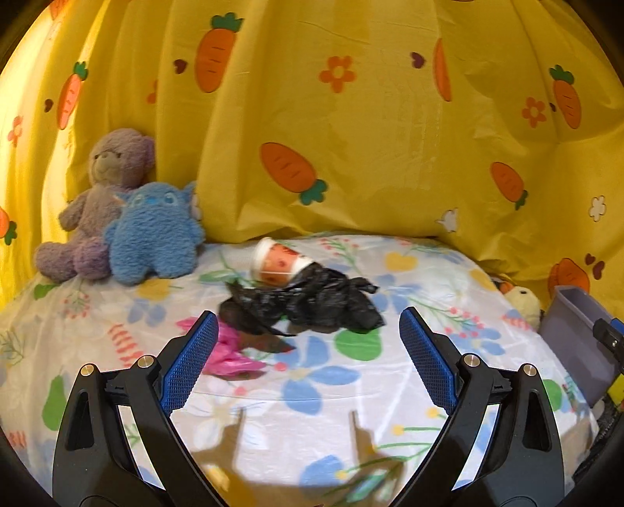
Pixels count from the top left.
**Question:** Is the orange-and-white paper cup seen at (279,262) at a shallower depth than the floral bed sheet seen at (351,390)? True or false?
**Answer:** False

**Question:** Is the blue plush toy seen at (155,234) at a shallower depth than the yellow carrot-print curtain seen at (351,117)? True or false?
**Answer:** True

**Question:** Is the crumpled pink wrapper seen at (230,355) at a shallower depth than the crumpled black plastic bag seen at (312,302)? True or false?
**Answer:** True

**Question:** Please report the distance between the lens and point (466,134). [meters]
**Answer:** It's about 0.411 m away.

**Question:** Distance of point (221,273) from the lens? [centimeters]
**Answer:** About 38.0 cm.

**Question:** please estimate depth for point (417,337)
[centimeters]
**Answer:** The camera is 8.9 cm from point (417,337).

